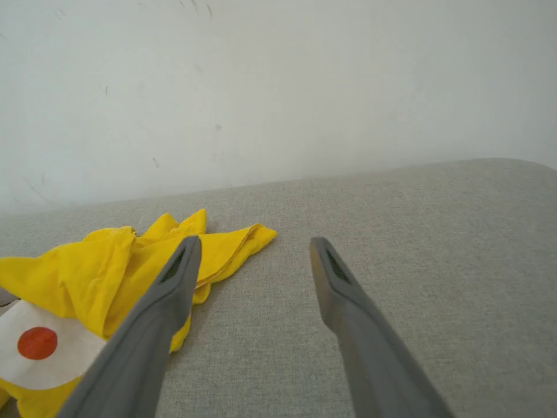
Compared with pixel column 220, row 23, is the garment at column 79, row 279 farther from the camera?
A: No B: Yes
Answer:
A
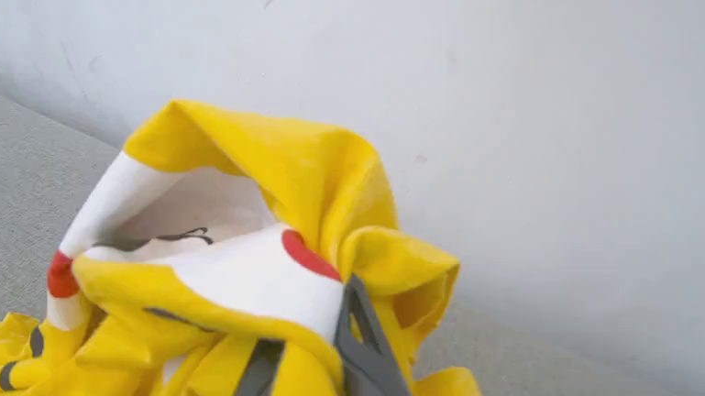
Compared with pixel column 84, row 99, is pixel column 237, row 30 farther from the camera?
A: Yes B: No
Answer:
B
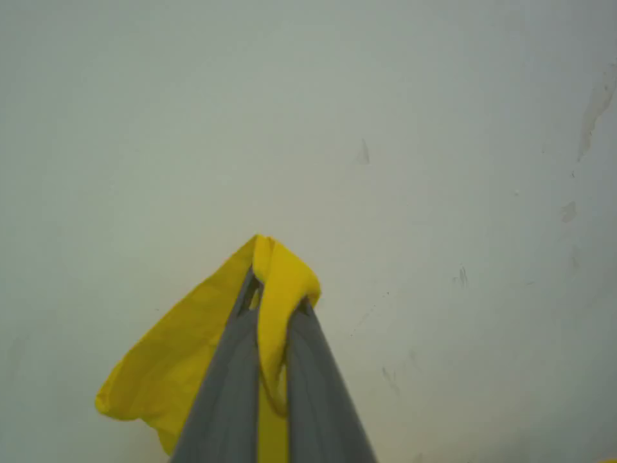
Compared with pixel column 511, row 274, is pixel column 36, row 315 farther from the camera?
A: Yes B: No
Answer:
B
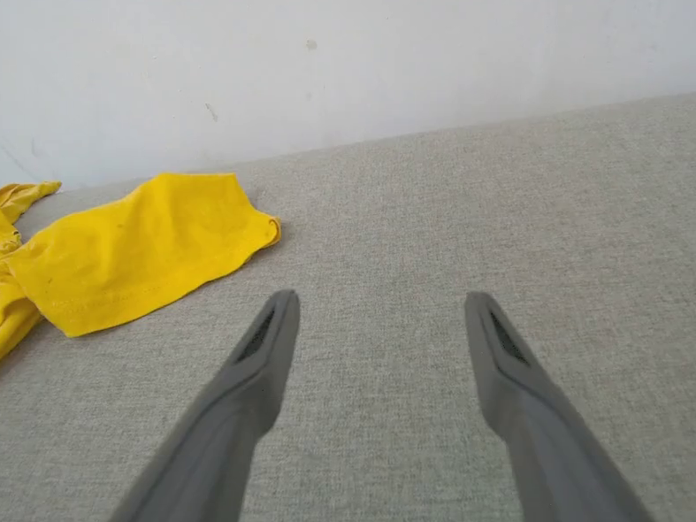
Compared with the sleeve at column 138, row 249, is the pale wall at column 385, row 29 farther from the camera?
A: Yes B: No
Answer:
A
